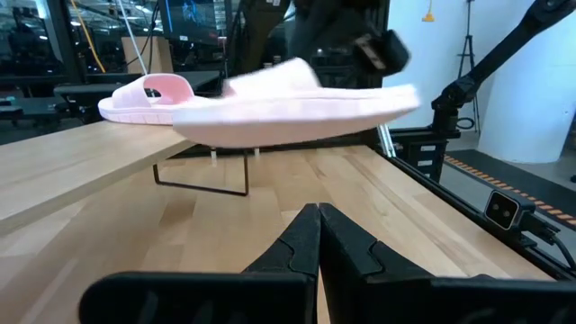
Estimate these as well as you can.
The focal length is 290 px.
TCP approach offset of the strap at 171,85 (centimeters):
36.3
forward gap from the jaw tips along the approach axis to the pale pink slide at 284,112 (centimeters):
12.9
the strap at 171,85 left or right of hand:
left
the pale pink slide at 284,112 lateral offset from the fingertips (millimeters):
15 to the left
